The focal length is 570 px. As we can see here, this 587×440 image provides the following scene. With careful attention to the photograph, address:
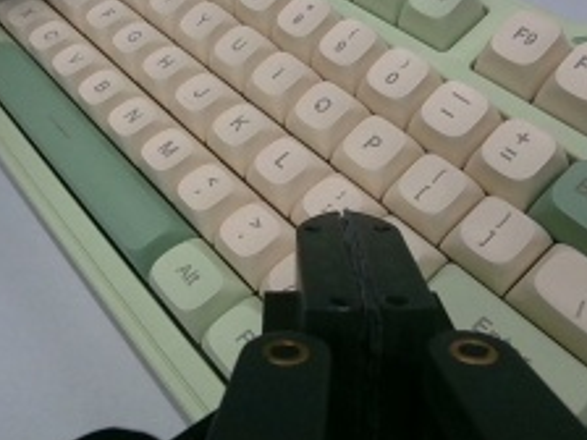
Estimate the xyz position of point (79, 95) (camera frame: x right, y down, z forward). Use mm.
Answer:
(-67, -39, 178)

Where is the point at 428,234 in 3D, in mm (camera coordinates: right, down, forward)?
(32, 3, 133)

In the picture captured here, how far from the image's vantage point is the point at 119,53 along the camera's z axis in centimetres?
18.6

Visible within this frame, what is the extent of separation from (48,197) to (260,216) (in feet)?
0.226

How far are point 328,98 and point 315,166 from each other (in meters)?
0.022

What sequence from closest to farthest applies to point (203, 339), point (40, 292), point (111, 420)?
1. point (203, 339)
2. point (111, 420)
3. point (40, 292)

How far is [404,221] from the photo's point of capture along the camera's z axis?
13.8 centimetres

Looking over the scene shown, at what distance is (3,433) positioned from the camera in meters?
0.156

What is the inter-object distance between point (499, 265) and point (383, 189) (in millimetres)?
34

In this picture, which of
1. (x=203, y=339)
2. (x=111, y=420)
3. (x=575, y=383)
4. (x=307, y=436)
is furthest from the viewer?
(x=111, y=420)

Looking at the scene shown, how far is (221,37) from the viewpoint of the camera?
17.6 cm

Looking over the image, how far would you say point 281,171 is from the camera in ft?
0.481

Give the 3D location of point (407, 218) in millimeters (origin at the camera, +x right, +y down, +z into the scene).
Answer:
(27, 0, 137)

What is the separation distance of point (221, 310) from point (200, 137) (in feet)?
0.185

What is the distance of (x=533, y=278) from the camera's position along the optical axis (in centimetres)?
11.9

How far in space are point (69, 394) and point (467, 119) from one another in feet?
0.424

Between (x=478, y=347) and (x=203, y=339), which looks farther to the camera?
(x=203, y=339)

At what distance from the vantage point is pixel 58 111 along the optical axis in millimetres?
176

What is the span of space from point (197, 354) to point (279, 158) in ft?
0.176

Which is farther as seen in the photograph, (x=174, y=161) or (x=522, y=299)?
(x=174, y=161)

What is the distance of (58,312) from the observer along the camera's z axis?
0.172 m

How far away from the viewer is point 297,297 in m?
0.086

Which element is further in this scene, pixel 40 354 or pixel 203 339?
pixel 40 354
